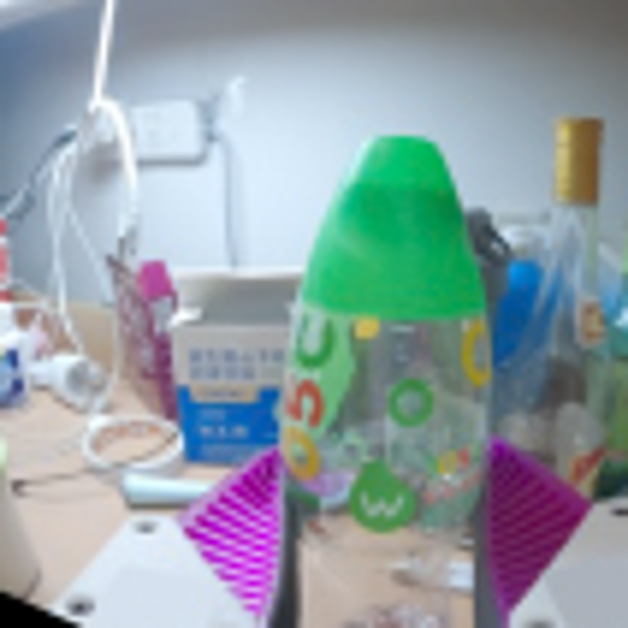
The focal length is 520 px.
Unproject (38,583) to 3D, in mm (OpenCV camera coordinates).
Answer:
(-180, 179, 258)

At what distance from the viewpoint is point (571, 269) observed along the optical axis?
0.872 feet

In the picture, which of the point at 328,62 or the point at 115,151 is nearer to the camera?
the point at 328,62

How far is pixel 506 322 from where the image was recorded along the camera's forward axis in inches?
12.50

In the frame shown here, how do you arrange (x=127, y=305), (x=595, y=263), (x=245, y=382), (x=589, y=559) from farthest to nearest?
(x=127, y=305), (x=245, y=382), (x=595, y=263), (x=589, y=559)

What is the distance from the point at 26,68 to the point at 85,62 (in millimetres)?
147

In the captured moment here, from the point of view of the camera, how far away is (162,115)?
0.625 metres

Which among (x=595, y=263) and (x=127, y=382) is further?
(x=127, y=382)

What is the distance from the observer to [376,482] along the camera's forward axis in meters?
0.103

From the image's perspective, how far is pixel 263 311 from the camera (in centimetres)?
39.9

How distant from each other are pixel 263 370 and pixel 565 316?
0.736 feet

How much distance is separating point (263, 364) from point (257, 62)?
0.397 meters

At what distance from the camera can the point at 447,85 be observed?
0.530m

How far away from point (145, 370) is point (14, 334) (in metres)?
0.145

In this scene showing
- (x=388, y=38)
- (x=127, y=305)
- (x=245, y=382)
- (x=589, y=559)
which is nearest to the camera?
(x=589, y=559)

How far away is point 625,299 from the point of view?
308 millimetres

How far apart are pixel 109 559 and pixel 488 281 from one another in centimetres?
25.4

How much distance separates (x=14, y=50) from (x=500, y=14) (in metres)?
0.778

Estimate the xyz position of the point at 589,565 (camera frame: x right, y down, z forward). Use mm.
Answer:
(45, 46, 73)

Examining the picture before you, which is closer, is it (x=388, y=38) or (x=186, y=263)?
(x=388, y=38)

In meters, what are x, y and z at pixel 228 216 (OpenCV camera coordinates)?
(-0.111, -0.122, 0.648)

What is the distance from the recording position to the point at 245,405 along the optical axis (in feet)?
1.333

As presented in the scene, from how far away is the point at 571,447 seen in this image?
27.2 cm
